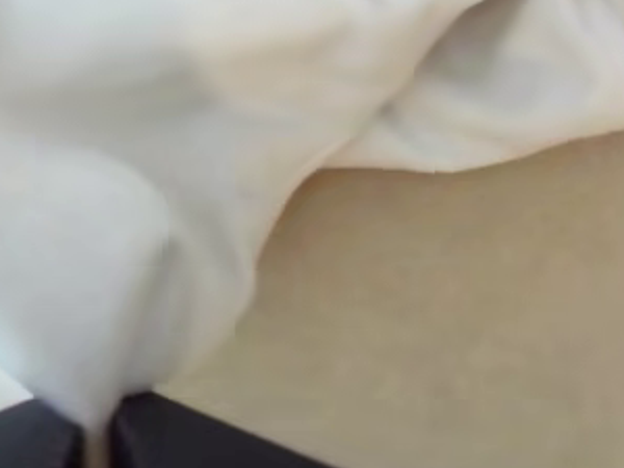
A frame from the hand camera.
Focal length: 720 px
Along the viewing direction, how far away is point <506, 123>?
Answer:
About 157 mm.
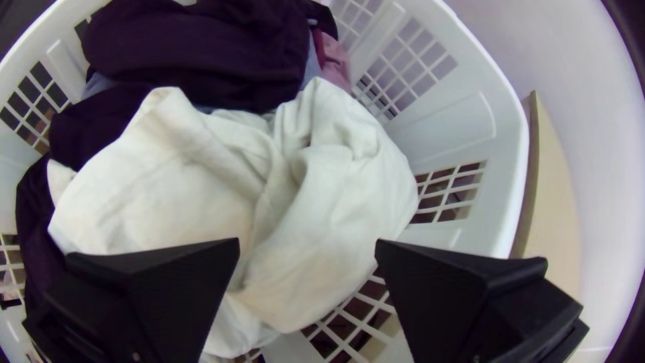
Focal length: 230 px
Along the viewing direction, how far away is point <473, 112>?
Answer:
About 219 mm.
